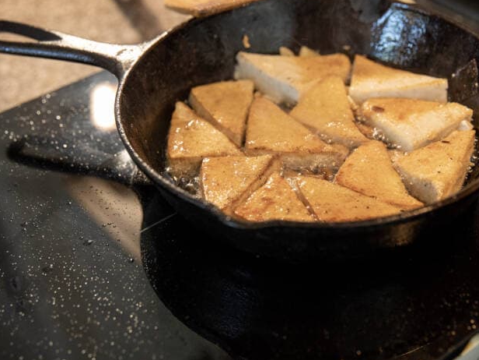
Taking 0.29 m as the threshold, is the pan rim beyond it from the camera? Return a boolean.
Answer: true
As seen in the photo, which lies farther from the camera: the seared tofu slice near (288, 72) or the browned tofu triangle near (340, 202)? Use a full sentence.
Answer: Of the seared tofu slice near (288, 72) and the browned tofu triangle near (340, 202), the camera is farther from the seared tofu slice.
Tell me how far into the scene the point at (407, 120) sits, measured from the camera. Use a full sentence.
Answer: The range from the camera to the point at (407, 120) is 0.629 m.
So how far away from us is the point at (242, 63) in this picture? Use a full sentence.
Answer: Relative to the camera, the point at (242, 63) sits at a depth of 0.689 m.
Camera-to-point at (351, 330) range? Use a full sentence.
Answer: From the viewpoint of this photo, the point at (351, 330) is 0.514 m away.
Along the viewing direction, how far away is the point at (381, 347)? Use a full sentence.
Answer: The distance from the camera to the point at (381, 347) is 0.503 m.
